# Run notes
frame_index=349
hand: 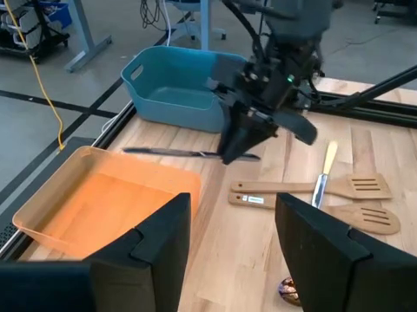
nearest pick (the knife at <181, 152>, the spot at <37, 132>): The knife at <181, 152>
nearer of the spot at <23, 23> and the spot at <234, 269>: The spot at <234, 269>
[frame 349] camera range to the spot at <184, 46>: 2.87 m
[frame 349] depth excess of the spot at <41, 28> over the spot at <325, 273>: 2.55 m
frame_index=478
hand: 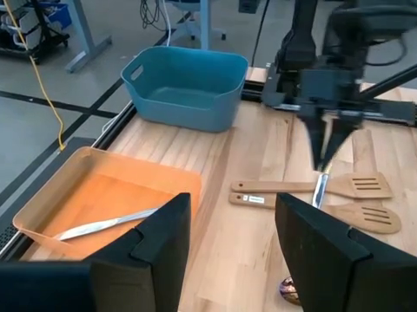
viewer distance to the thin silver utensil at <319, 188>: 0.54 m
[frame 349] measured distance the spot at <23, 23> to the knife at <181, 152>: 2.66 m
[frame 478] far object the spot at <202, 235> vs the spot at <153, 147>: The spot at <153, 147>
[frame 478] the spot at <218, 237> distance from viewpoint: 0.48 m
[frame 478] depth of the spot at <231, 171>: 0.58 m
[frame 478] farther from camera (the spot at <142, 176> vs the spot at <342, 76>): The spot at <142, 176>
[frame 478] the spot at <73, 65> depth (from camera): 2.58 m
